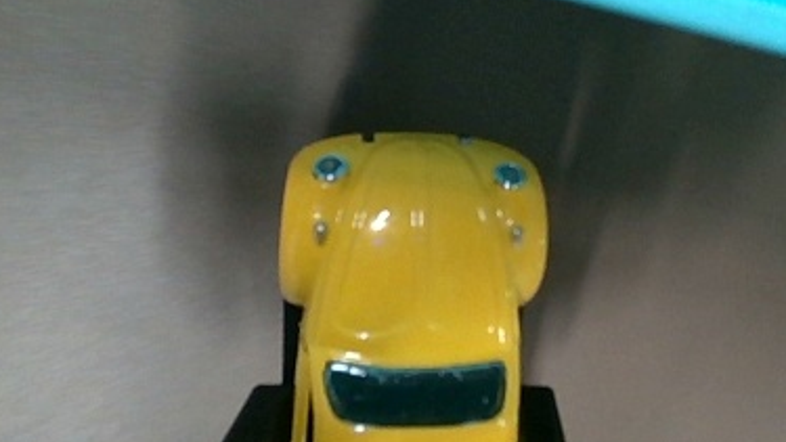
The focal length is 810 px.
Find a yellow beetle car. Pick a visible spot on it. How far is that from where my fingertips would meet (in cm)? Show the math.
Where the fingertips would meet: pixel (406, 432), depth ~ 16.4 cm
Yellow beetle car: pixel (416, 233), depth ~ 13.8 cm
Ahead = object depth - fingertip depth = 13.8 - 16.4 = -2.6 cm
Right of the fingertips ~ 0.3 cm
Down from the fingertips ~ -4.3 cm
Distance = sqrt(ahead**2 + right**2 + down**2) = sqrt((-2.6)**2 + 0.3**2 + (-4.3)**2) = 5.0 cm
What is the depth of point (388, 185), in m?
0.140
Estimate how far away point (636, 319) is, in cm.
18.9
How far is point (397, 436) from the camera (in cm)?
13.1
